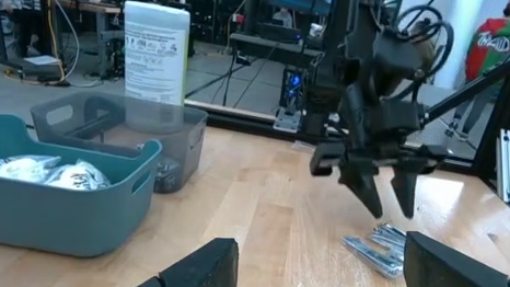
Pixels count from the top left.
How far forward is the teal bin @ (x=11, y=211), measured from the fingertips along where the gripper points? 6.7 inches
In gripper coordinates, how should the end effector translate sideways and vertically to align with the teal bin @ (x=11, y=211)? left by 9.5 inches, down by 2.7 inches
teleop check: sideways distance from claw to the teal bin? left by 9.5 inches
